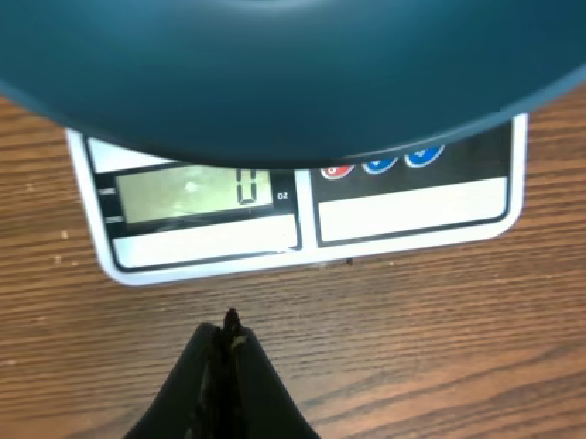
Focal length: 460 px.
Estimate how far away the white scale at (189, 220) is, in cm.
16.1
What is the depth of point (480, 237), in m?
0.164
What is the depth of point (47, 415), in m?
0.197
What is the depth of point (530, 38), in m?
0.080
